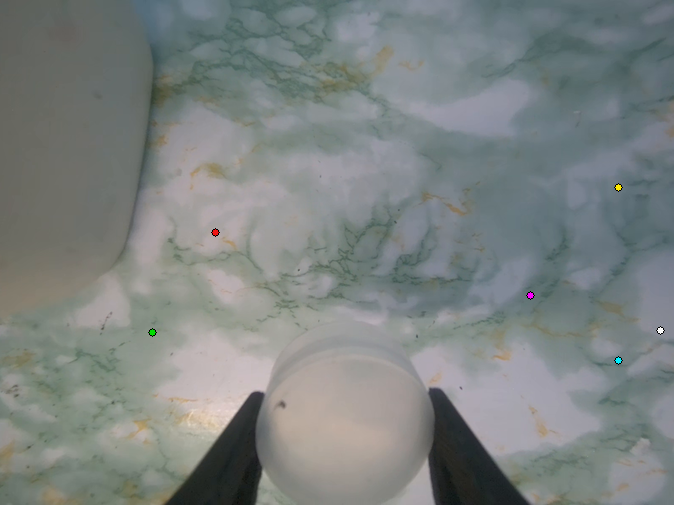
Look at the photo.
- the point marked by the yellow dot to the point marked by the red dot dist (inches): 9.0
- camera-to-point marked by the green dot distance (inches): 6.6
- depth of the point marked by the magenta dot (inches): 6.3
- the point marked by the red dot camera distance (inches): 6.6
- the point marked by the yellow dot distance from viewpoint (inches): 6.2
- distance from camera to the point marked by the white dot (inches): 6.2
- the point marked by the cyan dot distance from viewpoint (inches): 6.2
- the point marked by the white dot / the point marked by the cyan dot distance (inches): 1.1
